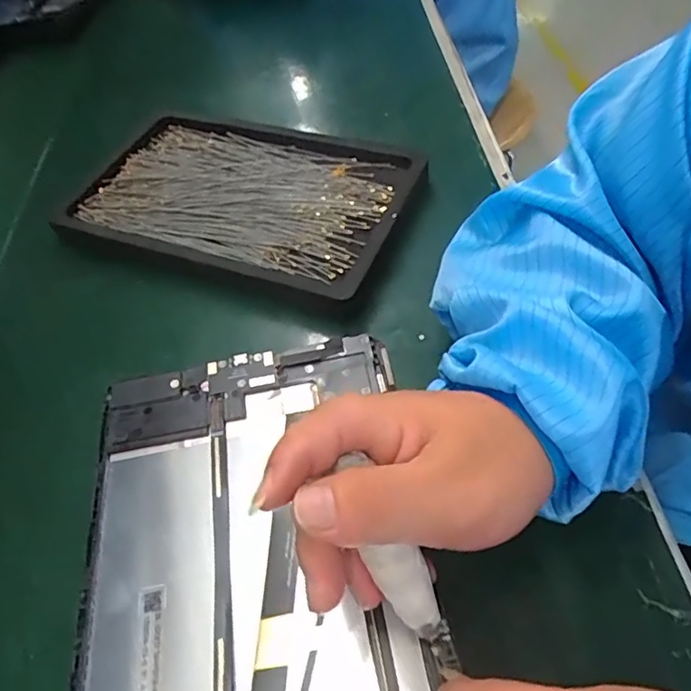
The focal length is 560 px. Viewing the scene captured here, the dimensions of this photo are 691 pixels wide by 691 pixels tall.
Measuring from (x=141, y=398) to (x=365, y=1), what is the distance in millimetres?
593

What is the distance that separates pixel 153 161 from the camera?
17.24 inches

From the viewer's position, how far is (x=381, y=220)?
1.250 ft

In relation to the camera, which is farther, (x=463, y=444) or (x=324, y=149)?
(x=324, y=149)

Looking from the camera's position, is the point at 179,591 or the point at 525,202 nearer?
the point at 179,591

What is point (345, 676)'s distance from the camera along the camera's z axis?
21.3 cm

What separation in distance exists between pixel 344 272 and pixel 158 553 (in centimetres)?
19.5

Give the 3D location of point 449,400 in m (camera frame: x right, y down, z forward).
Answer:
(0.038, 0.020, 0.204)

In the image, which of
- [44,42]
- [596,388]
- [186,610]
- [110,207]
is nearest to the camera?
[596,388]

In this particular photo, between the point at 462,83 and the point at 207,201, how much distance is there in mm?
253

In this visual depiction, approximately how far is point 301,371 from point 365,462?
0.123 m

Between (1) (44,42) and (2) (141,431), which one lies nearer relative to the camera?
(2) (141,431)

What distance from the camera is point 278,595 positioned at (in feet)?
0.758

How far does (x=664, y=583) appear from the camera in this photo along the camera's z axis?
24.1cm

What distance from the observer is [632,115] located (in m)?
0.245

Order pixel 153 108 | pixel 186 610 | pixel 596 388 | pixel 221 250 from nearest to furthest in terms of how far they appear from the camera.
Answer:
pixel 596 388, pixel 186 610, pixel 221 250, pixel 153 108

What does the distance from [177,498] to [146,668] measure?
0.233ft

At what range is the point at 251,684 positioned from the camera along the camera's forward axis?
213 millimetres

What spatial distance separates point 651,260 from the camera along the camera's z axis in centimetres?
24.8

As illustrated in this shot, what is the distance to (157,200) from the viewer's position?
16.20 inches

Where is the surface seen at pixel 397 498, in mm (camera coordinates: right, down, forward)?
(16, 48, 174)

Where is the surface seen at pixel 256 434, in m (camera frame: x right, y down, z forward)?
(-0.045, 0.045, 0.279)

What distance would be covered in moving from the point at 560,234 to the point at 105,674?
26.3cm
